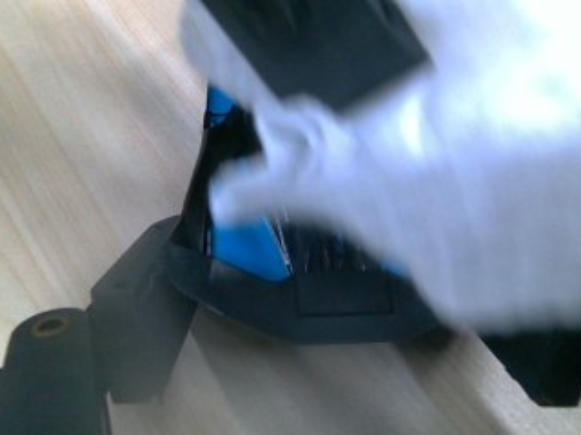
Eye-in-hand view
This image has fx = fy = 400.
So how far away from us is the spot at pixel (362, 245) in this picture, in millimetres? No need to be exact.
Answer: The depth is 66 mm.
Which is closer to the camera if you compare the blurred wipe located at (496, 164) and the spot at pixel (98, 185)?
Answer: The closer one is the blurred wipe located at (496, 164).
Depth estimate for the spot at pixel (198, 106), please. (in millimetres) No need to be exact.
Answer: Close to 142 mm.
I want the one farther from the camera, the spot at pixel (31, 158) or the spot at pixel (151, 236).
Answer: The spot at pixel (31, 158).
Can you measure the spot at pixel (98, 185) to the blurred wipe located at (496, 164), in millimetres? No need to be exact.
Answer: The distance is about 113 mm.
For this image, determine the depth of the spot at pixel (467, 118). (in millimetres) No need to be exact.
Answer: That's 61 mm.
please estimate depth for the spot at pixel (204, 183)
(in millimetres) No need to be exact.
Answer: I'd estimate 78 mm.
